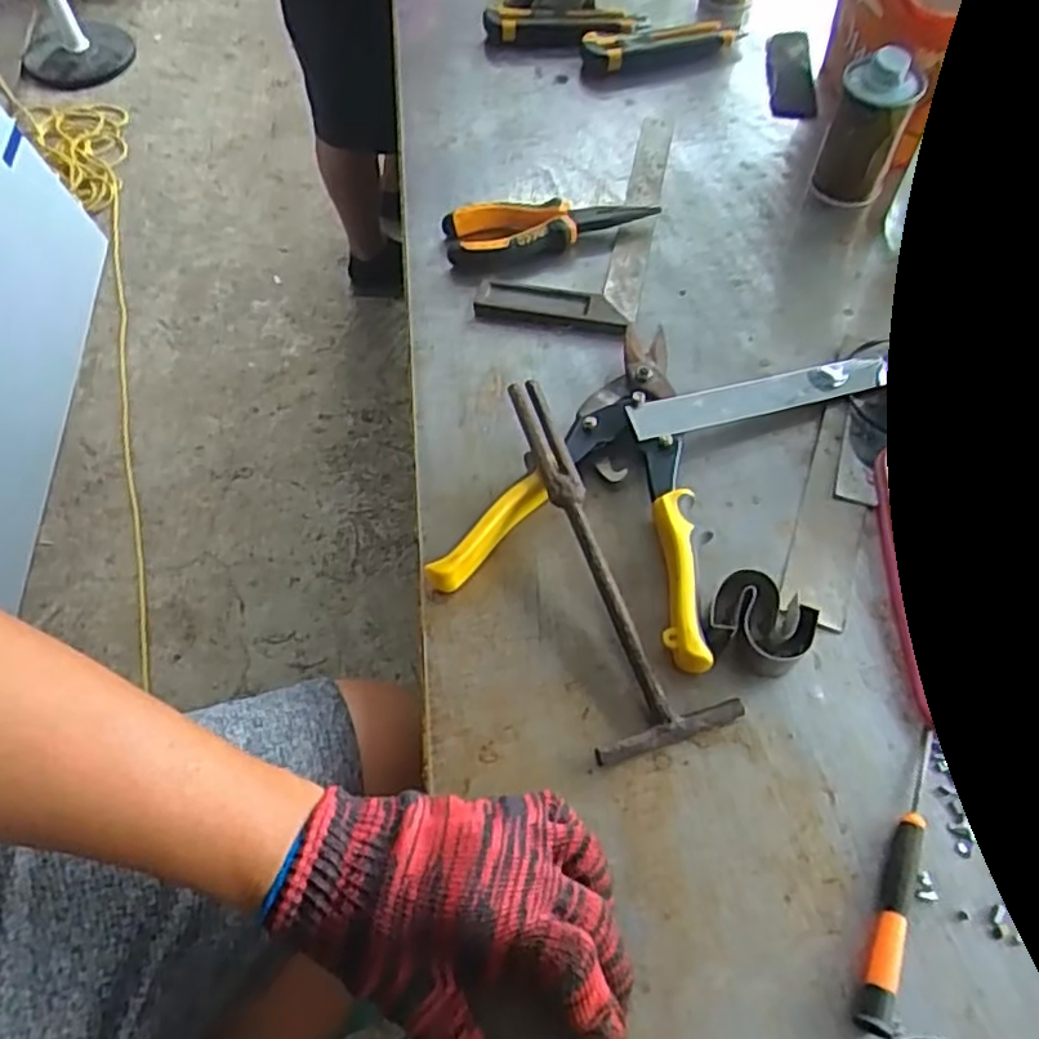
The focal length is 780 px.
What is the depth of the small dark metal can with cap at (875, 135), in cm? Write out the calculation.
Edge pixels: (901, 46), (830, 204)
True size ≈ 12.8 cm
Size in pixels = sqrt((901 - 830)^2 + (204 - 46)^2) = 173 px
Distance = focal length * true size / size in pixels = 780 * 12.8 / 173 = 57.7 cm
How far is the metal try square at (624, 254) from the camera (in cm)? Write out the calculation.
Edge pixels: (479, 319), (672, 126)
True size ≈ 21.1 cm
Size in pixels = sqrt((672 - 479)^2 + (319 - 126)^2) = 273 px
Distance = focal length * true size / size in pixels = 780 * 21.1 / 273 = 60.3 cm
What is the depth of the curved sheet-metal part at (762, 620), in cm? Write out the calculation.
Edge pixels: (711, 601), (809, 650)
True size ≈ 5.8 cm
Size in pixels = sqrt((809 - 711)^2 + (650 - 601)^2) = 110 px
Distance = focal length * true size / size in pixels = 780 * 5.8 / 110 = 41.1 cm
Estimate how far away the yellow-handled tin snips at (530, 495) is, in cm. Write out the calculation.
Edge pixels: (663, 328), (663, 644)
True size ≈ 18.9 cm
Size in pixels = 644 - 328 = 316 px
Distance = focal length * true size / size in pixels = 780 * 18.9 / 316 = 46.7 cm
